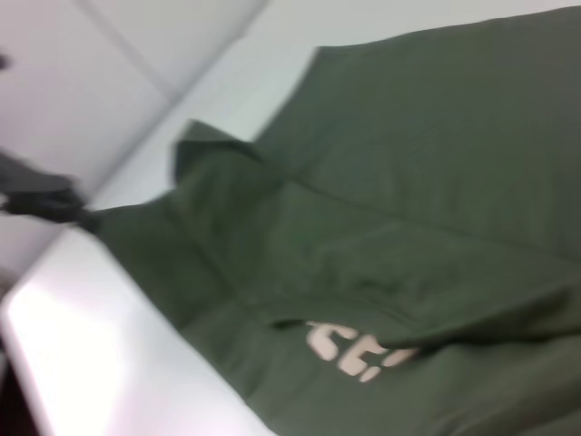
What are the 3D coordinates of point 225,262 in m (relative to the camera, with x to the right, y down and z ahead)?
(-0.068, 0.042, 0.536)

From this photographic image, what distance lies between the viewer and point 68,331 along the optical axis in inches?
26.65

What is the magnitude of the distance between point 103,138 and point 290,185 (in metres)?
0.488

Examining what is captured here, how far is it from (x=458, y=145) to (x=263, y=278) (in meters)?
0.198

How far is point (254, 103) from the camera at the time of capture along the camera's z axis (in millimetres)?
757

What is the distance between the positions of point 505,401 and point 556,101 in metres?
0.225

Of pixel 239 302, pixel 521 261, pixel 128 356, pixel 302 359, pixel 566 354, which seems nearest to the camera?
pixel 566 354

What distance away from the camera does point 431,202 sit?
1.370 ft

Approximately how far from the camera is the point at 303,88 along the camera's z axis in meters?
0.663

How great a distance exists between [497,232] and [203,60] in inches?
28.77

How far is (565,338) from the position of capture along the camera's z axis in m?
0.302

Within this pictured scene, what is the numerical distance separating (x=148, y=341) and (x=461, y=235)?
1.096 feet

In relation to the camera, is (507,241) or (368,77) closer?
(507,241)

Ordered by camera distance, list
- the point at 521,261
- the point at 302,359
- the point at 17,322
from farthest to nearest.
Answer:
the point at 17,322, the point at 302,359, the point at 521,261

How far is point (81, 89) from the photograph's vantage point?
872 mm

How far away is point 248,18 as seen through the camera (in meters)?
0.990

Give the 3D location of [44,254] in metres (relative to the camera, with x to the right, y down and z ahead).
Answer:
(-0.414, 0.059, 0.915)

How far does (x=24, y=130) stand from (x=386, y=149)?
0.611 meters

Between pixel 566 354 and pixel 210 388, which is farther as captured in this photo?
pixel 210 388

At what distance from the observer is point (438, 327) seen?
34.3 cm

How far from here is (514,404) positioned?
293 millimetres

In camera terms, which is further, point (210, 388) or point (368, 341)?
point (210, 388)

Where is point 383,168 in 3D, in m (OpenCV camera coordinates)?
(0.077, -0.044, 0.480)
